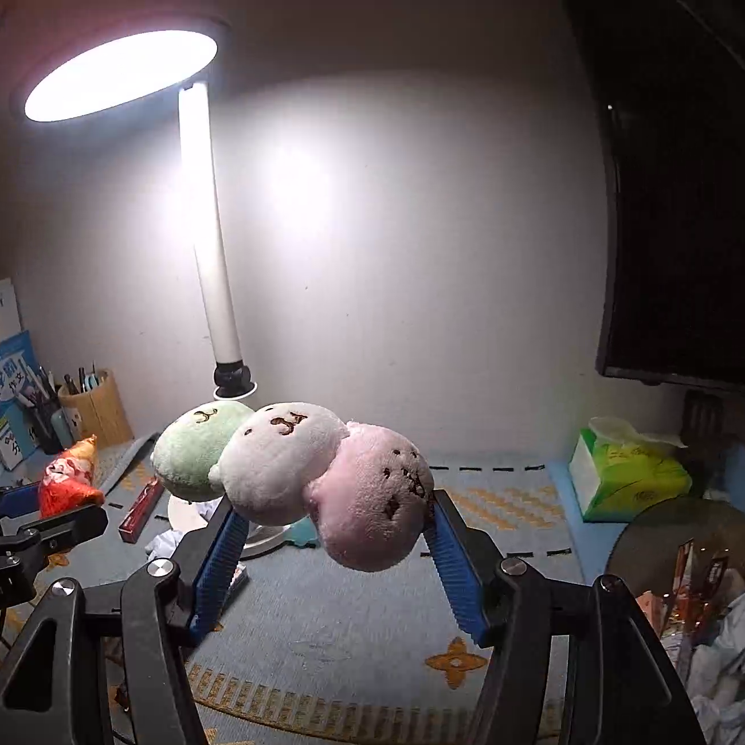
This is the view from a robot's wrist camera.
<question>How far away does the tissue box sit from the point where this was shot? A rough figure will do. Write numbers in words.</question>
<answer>twenty-four centimetres</answer>
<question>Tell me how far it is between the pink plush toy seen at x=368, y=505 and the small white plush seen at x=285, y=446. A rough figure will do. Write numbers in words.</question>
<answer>three centimetres</answer>
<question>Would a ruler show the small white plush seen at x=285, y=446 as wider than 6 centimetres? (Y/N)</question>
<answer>N</answer>
